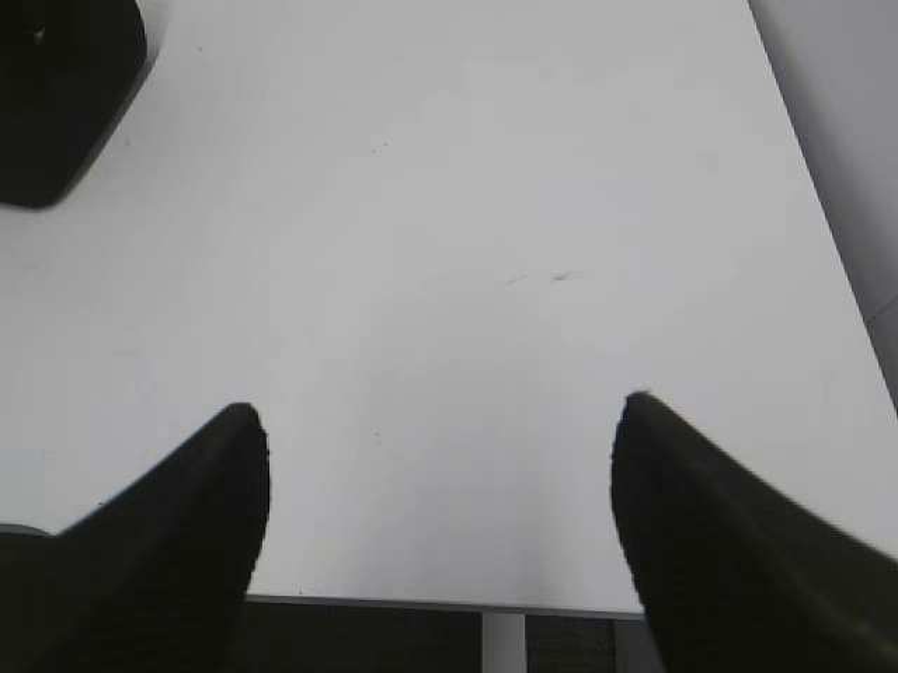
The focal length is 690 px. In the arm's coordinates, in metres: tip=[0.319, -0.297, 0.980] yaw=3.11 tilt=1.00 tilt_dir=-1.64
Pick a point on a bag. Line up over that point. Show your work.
Bag: pixel (65, 93)
Spot straight below the gripper: (409, 631)
Gap right in the image ≈ -0.195 m
Gap up in the image ≈ 0.268 m
Image right, in the arm's axes = (cos(yaw), sin(yaw)) = (cos(3.11), sin(3.11)) = (-1.000, 0.032)
Image up, in the arm's axes = (-sin(yaw), cos(yaw)) = (-0.032, -1.000)
Move = gap right · image right + gap up · image up = -0.195 · (-1.000, 0.032) + 0.268 · (-0.032, -1.000) = (0.186, -0.274) m
Target = tip + move = (0.319, -0.297) + (0.186, -0.274) = (0.505, -0.571) m
Length of the move = √(0.186² + (-0.274)²) = 0.331 m
Lined up before the move (within 0.02 m)? 0.331 ≥ 0.02, so no
